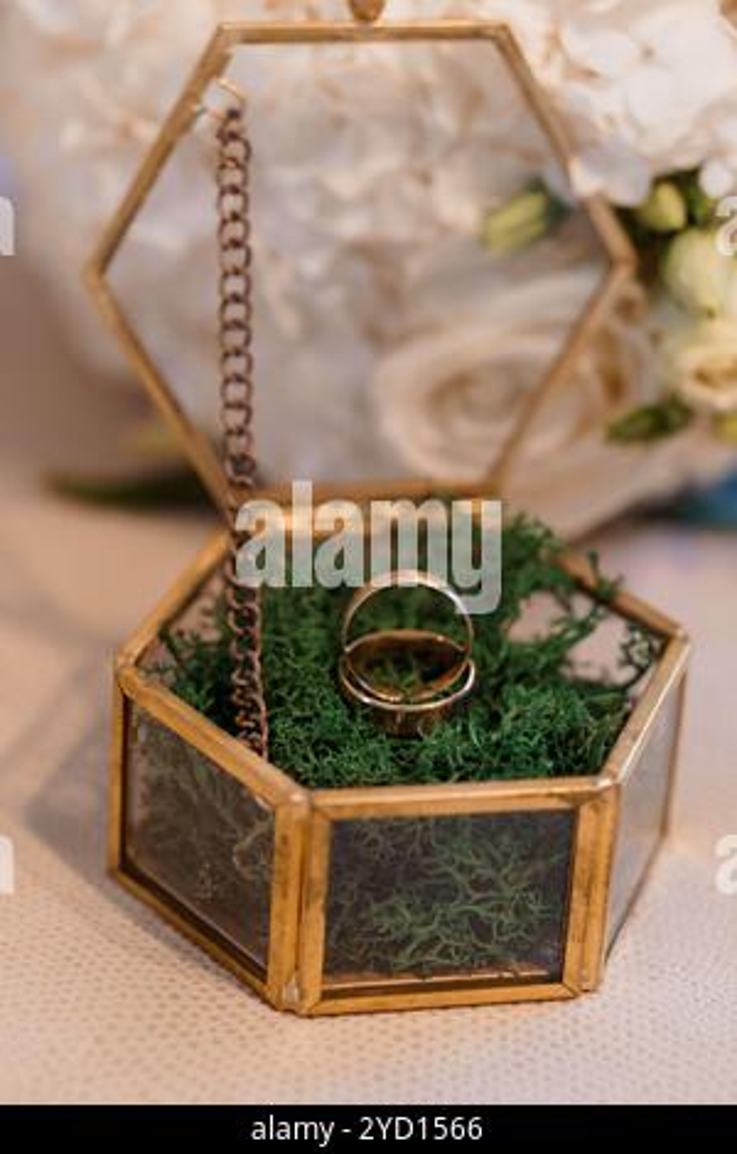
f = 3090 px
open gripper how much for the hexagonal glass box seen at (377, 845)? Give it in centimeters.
8.3 cm

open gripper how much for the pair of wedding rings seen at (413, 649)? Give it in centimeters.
2.2 cm

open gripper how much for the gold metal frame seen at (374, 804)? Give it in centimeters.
8.5 cm

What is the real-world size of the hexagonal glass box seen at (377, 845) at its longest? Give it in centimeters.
15.0 cm

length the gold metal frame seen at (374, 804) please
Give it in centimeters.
14.9 cm

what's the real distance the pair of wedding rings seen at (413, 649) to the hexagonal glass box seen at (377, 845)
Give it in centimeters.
5.9 cm

